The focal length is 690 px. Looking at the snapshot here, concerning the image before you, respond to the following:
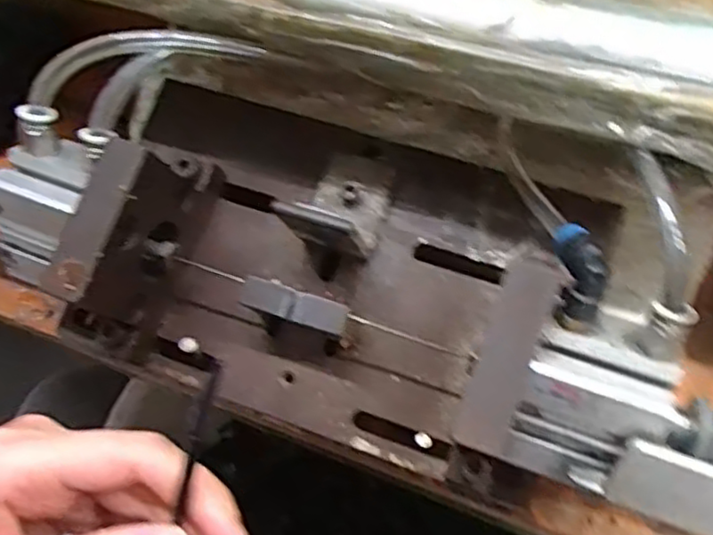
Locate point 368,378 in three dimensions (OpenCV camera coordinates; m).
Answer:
(0.005, 0.052, 0.320)

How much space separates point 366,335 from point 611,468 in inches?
4.80

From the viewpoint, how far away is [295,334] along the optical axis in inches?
13.09

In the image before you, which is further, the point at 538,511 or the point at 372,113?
the point at 372,113

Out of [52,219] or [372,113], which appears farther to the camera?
[372,113]

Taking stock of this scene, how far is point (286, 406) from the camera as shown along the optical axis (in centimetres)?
32.5

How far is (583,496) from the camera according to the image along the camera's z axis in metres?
0.306

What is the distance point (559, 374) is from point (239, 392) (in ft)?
0.519

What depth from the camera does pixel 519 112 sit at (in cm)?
26.8

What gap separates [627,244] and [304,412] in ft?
0.573

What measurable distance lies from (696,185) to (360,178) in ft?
0.530

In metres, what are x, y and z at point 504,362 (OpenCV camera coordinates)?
(0.053, 0.034, 0.241)

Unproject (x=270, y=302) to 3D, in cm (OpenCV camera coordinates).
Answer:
(-3.8, 1.6, 30.5)

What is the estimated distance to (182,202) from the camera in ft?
1.081

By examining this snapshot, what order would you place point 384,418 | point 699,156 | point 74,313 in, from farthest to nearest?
1. point 74,313
2. point 384,418
3. point 699,156

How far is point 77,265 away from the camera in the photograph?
0.282m

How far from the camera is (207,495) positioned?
20.2 cm

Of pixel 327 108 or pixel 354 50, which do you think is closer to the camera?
pixel 354 50

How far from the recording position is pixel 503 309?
0.818 feet

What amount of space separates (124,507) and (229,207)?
0.173 m

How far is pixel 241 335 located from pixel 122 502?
0.132 meters

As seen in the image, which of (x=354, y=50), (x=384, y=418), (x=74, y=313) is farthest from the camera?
(x=74, y=313)

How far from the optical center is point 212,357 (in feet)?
1.105
